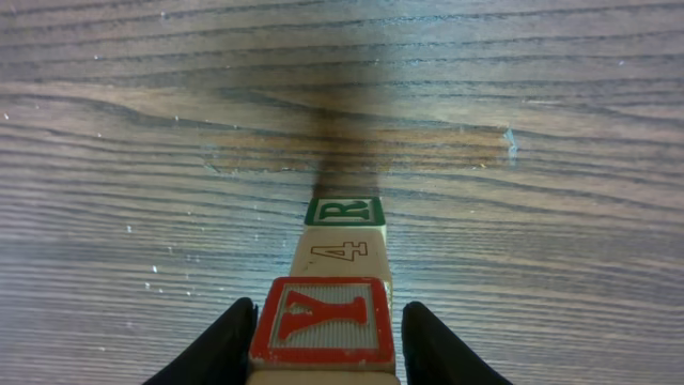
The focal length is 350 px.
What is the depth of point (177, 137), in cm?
14.5
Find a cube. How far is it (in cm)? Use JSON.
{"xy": [324, 329], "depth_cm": 7.5}
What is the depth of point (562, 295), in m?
0.168
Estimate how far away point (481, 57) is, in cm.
13.3
